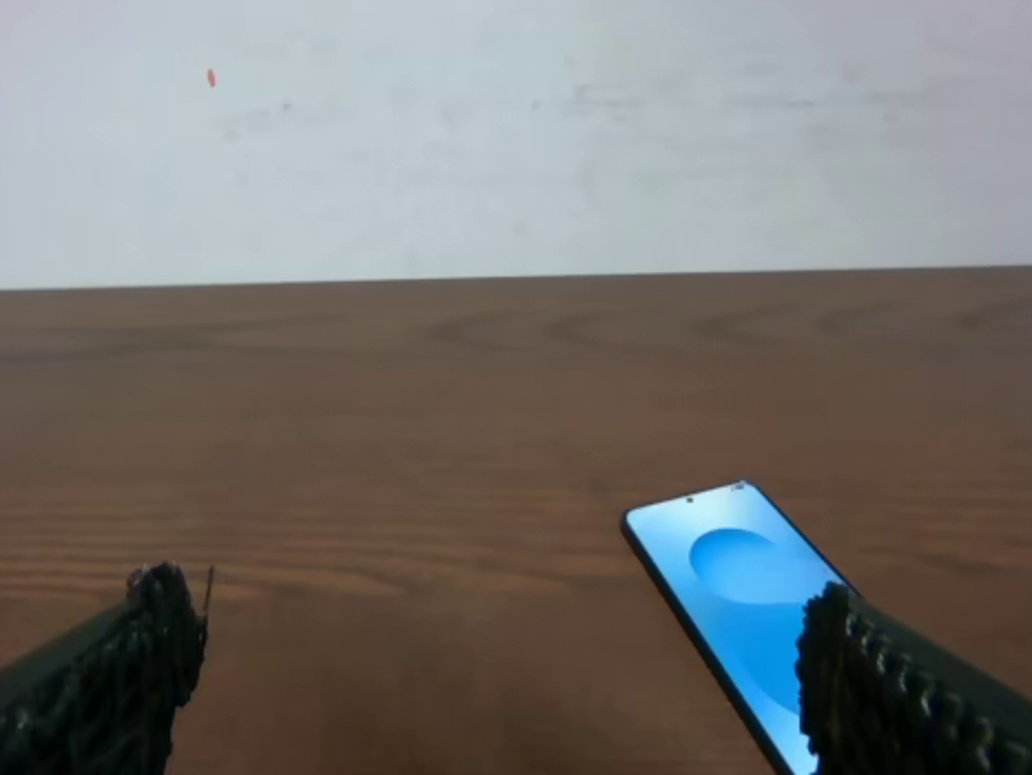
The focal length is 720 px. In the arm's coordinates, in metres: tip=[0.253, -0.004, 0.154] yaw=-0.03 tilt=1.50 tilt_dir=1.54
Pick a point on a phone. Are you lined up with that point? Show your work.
Phone: pixel (738, 567)
Spot straight below the gripper: below the picture
Gap right in the picture ≈ 0.103 m
Gap up in the picture ≈ 0.163 m
Picture right, in the arm's axes = (cos(yaw), sin(yaw)) = (cos(-0.03), sin(-0.03)) = (1.000, -0.030)
Picture up, in the arm's axes = (-sin(yaw), cos(yaw)) = (0.030, 1.000)
Move = gap right × picture right + gap up × picture up = 0.103 × (1.000, -0.030) + 0.163 × (0.030, 1.000) = (0.108, 0.160) m
New position = tip + move = (0.253, -0.004) + (0.108, 0.160) = (0.361, 0.156) m
Distance to move = √(0.108² + 0.160²) = 0.193 m
Lined up (within 0.02 m)? 0.193 ≥ 0.02, so no
